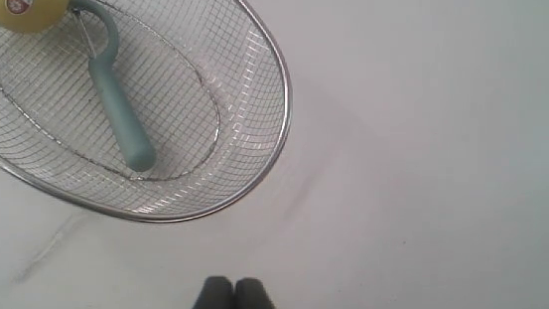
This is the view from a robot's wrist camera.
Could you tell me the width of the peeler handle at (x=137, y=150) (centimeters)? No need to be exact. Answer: approximately 2 cm
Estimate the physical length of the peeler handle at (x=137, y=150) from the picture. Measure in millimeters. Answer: approximately 100 mm
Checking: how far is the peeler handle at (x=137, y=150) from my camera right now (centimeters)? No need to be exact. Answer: approximately 38 cm
